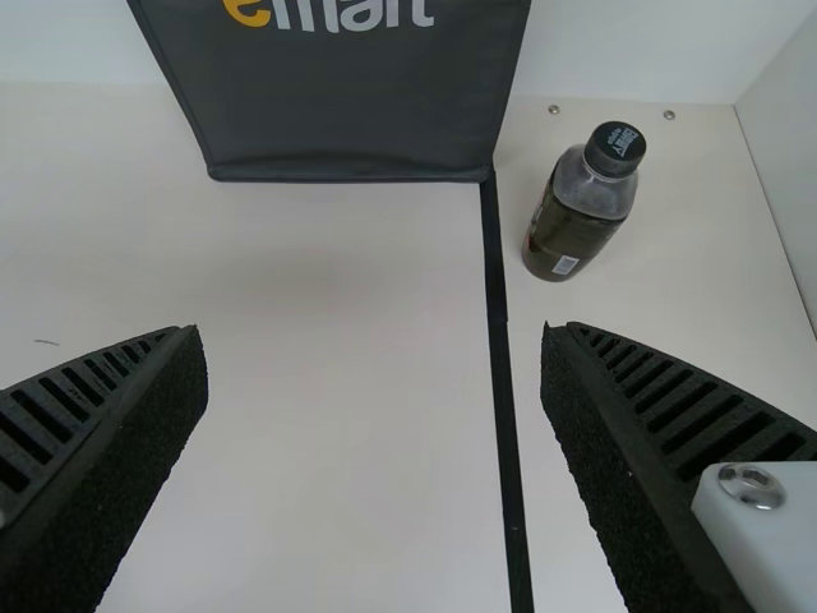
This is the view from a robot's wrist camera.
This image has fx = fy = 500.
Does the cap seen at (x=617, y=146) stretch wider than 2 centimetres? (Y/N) Y
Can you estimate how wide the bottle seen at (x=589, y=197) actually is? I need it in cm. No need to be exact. 6 centimetres
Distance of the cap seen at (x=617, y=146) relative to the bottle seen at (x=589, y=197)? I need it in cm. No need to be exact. 4 centimetres
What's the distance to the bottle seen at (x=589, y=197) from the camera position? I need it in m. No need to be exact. 0.38 metres
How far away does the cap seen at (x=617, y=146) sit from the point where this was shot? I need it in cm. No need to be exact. 35 centimetres
